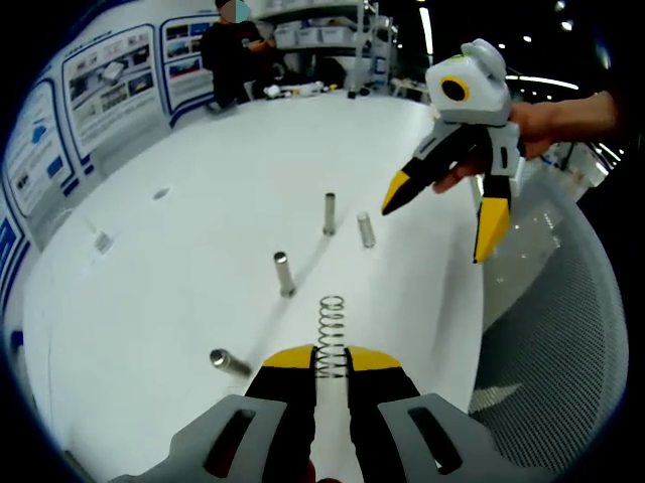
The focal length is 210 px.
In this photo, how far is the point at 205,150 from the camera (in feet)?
1.630

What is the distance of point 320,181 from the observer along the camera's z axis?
36.3 cm

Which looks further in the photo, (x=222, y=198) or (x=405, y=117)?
(x=405, y=117)

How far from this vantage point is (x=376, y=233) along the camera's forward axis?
0.278 metres

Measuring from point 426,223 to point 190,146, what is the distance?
0.704 metres

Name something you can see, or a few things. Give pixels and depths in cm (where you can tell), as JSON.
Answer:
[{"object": "small spring", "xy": [330, 320], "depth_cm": 19.8}, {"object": "mesh chair", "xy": [564, 333]}]

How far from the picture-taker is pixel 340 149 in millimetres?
464

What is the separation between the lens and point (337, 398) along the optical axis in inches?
5.82

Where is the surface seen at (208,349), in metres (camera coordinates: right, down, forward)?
(-0.116, 0.102, 0.170)

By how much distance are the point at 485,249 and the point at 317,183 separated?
0.960ft

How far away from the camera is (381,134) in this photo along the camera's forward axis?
1.849 ft

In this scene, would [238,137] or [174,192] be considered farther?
[238,137]

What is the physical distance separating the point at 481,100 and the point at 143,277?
432 mm

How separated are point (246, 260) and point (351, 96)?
3.981 ft

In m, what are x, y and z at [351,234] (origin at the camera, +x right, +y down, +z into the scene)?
(0.033, -0.015, 0.276)

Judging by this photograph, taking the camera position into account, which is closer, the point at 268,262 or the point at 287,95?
the point at 268,262

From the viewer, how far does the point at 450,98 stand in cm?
13.1

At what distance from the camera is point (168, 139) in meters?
0.667
